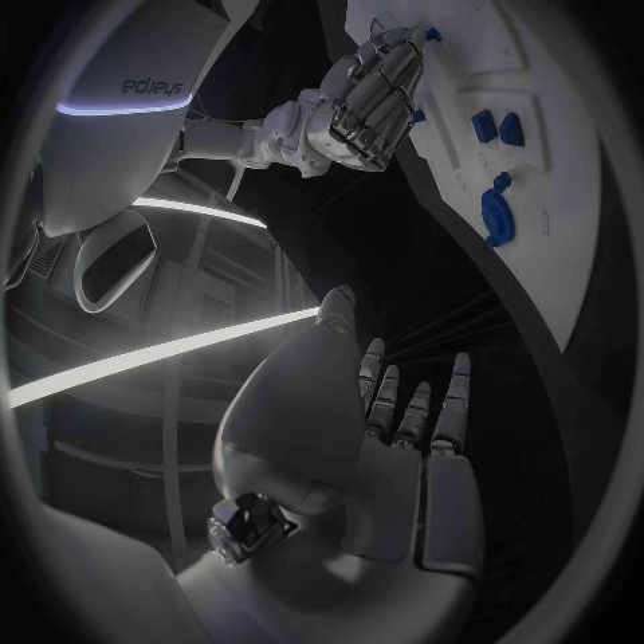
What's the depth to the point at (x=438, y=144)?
18.9 cm

